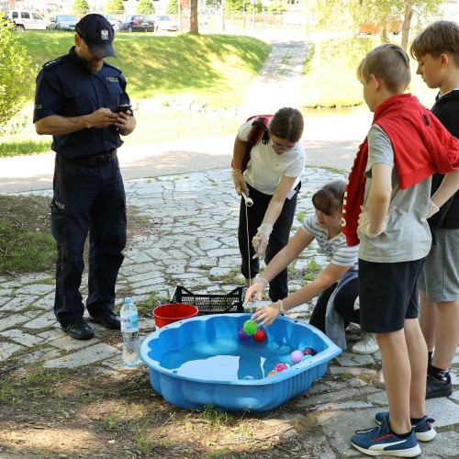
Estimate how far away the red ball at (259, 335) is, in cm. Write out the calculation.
Opposite edges: (252, 336), (266, 335)
Actual size ≈ 9.0 cm
Apparent size = √((266 − 252)² + (336 − 335)²) = 14 px
Focal length ≈ 640 px
Depth = focal length × actual size ÷ apparent size = 640 × 9.0 ÷ 14 = 411.4 cm
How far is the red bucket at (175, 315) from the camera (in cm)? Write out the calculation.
Opposite edges: (154, 322), (197, 307)
Actual size ≈ 30.3 cm
Apparent size = √((197 − 154)² + (322 − 307)²) = 46 px
Depth = focal length × actual size ÷ apparent size = 640 × 30.3 ÷ 46 = 421.6 cm
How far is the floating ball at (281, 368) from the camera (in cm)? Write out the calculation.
Opposite edges: (274, 370), (286, 364)
Actual size ≈ 8.0 cm
Apparent size = √((286 − 274)² + (370 − 364)²) = 13 px
Depth = focal length × actual size ÷ apparent size = 640 × 8.0 ÷ 13 = 393.8 cm
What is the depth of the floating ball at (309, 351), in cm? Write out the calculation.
Opposite edges: (302, 351), (316, 352)
Actual size ≈ 8.1 cm
Apparent size = √((316 − 302)² + (352 − 351)²) = 14 px
Depth = focal length × actual size ÷ apparent size = 640 × 8.1 ÷ 14 = 370.3 cm
